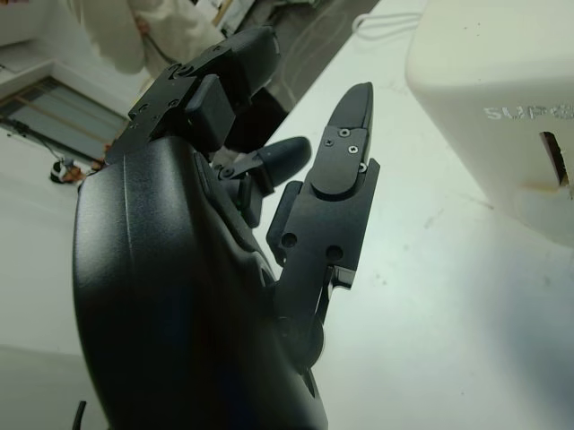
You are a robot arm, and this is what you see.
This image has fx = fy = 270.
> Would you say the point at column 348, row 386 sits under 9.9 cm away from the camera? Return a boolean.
False
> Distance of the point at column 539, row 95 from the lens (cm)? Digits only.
8
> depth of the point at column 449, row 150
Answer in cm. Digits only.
25
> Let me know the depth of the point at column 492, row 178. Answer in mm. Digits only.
146
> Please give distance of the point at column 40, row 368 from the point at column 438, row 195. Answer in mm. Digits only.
1636
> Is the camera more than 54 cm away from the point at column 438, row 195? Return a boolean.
False
